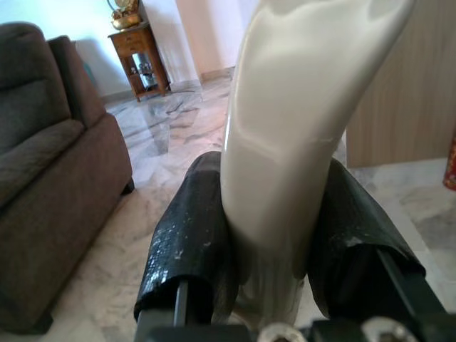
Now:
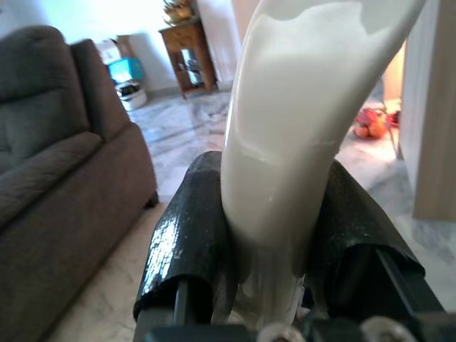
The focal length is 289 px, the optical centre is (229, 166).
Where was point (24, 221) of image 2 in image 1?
[30, 193]
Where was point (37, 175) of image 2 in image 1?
[35, 154]
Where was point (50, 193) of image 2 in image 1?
[49, 170]
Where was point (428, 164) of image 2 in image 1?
[353, 123]
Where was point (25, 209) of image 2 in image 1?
[29, 183]
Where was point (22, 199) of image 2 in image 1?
[26, 174]
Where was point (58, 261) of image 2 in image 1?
[60, 232]
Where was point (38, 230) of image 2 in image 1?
[41, 202]
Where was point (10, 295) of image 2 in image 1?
[24, 259]
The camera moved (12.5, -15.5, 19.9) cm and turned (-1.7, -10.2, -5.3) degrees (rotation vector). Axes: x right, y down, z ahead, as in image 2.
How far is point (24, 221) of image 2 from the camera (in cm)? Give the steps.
Same point in image 1: (30, 193)
Lens distortion: small
With the camera's turn undone = (30, 193) rotated by (1.7, 10.2, 5.3) degrees = (97, 168)
Disparity in x = 97 − 24 = 73 px
Pixels from centre = 97 − 229 = -132 px
Depth = (focal length × move right − pixels from centre × move ahead) / disparity = (289 × 12.5 − (-132) × 19.9) / 73 = (3612.5 − (-2626.8)) / 73 = 6239.3 / 73 = 85.5 cm
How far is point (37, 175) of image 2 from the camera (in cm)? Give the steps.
Same point in image 1: (35, 154)
Lens distortion: small
With the camera's turn undone = (35, 154) rotated by (1.7, 10.2, 5.3) degrees = (104, 133)
Disparity in x = 104 − 37 = 67 px
Pixels from centre = 104 − 229 = -125 px
Depth = (focal length × move right − pixels from centre × move ahead) / disparity = (289 × 12.5 − (-125) × 19.9) / 67 = (3612.5 − (-2487.5)) / 67 = 6100 / 67 = 91.0 cm
